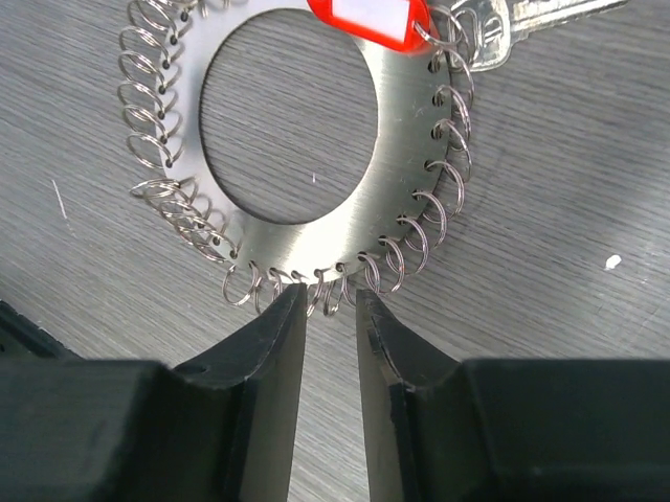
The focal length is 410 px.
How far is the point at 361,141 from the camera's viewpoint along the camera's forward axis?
0.526 ft

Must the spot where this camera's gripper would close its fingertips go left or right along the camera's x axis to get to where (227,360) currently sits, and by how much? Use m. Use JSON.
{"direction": "left", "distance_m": 0.019}

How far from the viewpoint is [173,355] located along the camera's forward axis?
230 mm

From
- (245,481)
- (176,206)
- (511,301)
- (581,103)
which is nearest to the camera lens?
(245,481)

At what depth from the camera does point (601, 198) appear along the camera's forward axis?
0.133 metres

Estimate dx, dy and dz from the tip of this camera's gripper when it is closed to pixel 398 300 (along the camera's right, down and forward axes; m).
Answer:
(0.028, 0.003, 0.020)

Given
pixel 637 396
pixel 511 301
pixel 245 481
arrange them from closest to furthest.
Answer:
pixel 637 396 → pixel 245 481 → pixel 511 301

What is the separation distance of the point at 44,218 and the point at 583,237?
286 mm

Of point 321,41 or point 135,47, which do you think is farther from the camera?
point 135,47

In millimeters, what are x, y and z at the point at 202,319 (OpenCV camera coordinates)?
(-70, 36, 215)

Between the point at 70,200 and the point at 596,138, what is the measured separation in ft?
0.853

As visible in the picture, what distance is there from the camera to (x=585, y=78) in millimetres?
127

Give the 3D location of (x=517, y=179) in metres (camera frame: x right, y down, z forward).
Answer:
(0.063, -0.025, 0.141)

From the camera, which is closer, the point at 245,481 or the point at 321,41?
the point at 245,481

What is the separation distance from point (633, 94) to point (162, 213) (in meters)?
0.201

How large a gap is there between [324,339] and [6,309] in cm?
24.7

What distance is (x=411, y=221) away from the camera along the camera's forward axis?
0.518ft

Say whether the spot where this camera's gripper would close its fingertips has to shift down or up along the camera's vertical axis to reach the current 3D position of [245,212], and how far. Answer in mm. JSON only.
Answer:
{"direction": "up", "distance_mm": 35}

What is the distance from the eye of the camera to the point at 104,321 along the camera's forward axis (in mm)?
248

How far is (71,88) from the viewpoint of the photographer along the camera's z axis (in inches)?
8.47

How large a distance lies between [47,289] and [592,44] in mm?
313

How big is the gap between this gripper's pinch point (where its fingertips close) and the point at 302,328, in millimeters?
21

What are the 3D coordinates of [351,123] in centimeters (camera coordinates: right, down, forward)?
(0.6, -5.0, 16.0)

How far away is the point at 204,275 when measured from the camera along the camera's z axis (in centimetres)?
20.8

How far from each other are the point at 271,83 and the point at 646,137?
0.135 m

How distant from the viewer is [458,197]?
15.1 cm
